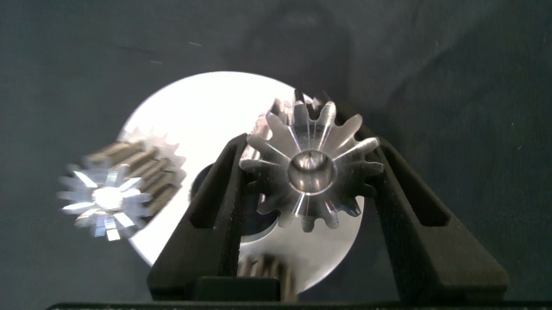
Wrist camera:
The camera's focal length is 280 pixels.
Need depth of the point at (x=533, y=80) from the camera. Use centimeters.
From the lens, the point at (x=533, y=80) is about 13.1 centimeters away.
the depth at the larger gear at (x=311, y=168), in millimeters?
The larger gear at (x=311, y=168) has a depth from the camera of 96 millimeters.
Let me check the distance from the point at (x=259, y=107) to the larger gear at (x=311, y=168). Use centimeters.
As the crow flies, the point at (x=259, y=107) to the larger gear at (x=311, y=168) is 5.4 centimeters.
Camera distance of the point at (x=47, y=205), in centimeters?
In this image, the depth of the point at (x=47, y=205) is roughly 17.2 centimeters.
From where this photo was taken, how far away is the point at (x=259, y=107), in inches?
Along the camera's viewing axis, the point at (x=259, y=107) is 5.4 inches out.
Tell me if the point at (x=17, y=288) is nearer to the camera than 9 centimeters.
nope
